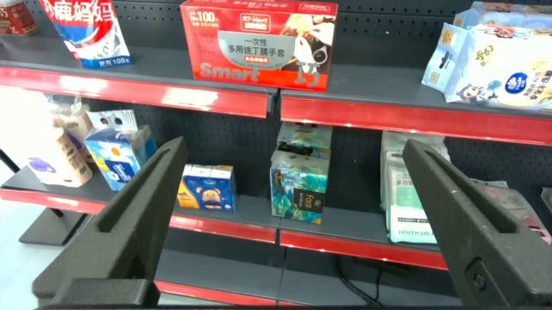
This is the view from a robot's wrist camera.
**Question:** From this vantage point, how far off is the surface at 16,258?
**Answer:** 118.1 cm

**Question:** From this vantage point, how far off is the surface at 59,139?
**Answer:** 74.2 cm

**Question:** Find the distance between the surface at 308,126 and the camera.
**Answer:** 73.5 cm

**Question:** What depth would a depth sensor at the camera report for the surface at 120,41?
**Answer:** 51.5 cm

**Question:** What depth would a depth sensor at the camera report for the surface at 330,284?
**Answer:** 97.9 cm

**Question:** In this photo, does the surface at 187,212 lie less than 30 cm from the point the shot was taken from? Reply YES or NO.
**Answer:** NO

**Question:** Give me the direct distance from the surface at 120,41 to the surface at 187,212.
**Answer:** 43.5 cm

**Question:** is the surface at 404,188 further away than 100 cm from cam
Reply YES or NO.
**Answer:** NO

